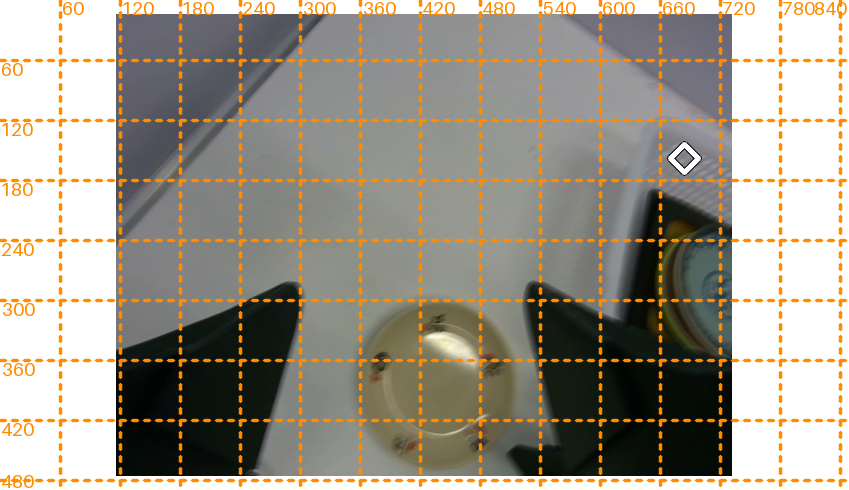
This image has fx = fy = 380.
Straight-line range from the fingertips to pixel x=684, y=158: 410 mm.
